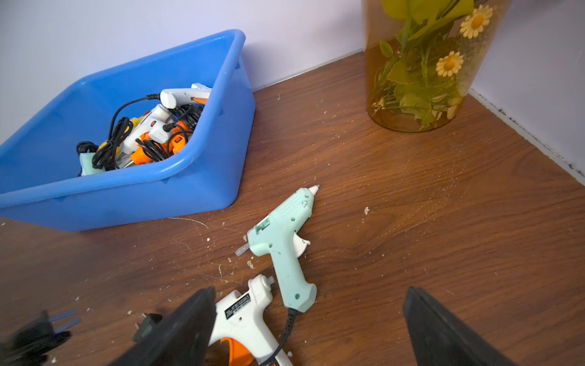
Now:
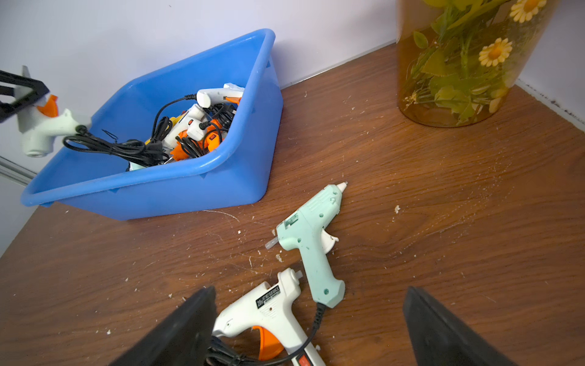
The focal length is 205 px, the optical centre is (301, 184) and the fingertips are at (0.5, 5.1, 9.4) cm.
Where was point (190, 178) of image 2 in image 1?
[151, 183]
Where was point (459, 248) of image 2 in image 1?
[422, 245]
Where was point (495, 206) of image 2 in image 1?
[453, 205]
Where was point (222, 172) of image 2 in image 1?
[187, 177]
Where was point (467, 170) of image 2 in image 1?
[429, 172]
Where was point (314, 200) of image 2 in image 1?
[286, 204]
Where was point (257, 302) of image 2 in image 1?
[226, 312]
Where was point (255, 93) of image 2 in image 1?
[223, 95]
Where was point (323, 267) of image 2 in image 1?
[295, 271]
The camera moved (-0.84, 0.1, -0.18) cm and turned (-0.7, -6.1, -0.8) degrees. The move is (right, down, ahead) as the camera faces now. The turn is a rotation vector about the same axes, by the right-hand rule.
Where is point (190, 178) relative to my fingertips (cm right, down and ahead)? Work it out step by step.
In image 1: (151, 183)
Lens distortion: small
Without the rotation = (151, 183) rotated by (0.7, 6.1, 0.8) degrees = (182, 179)
Shift in x = 182 - 190 = -8 px, too small to triangulate
Depth by eye ≈ 25.4 cm
Right of the camera ≈ -13.9 cm
Down from the camera ≈ -0.6 cm
From the fingertips = (right, down, depth) - fingertips = (-13.9, -0.6, 25.4) - (0.5, 5.1, 9.4) = (-14.4, -5.7, 16.0) cm
Would the fingertips close on that exact spot? no
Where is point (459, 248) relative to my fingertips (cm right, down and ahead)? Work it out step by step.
In image 1: (422, 245)
Lens distortion: small
Without the rotation = (422, 245) rotated by (0.7, 6.1, 0.8) degrees = (452, 249)
Shift in x = 452 - 459 = -7 px, too small to triangulate
Depth by eye ≈ 21.4 cm
Right of the camera ≈ 16.5 cm
Down from the camera ≈ 6.2 cm
From the fingertips = (right, down, depth) - fingertips = (16.5, 6.2, 21.4) - (0.5, 5.1, 9.4) = (16.0, 1.1, 12.0) cm
Would the fingertips close on that exact spot? no
